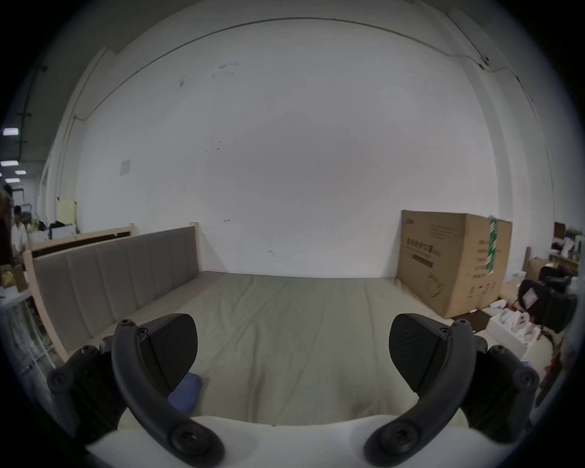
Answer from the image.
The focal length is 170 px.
Query: If I'm looking through this camera, how far away is the spot at pixel 308,160? (Unit: mm) Digits only.
Result: 1103
Query: What's the camera's distance to the spot at pixel 201,238? (Unit: mm) Digits only.
Result: 1236
Query: How far from the spot at pixel 388,184 is the spot at pixel 308,160? (Unit: mm) Digits only.
Result: 589
Query: how far the spot at pixel 287,148 from the spot at pixel 356,118
(Unit: mm) Digits only.
Result: 567
Query: depth from camera for the spot at pixel 356,118
(Unit: mm) Digits only.
Result: 1026
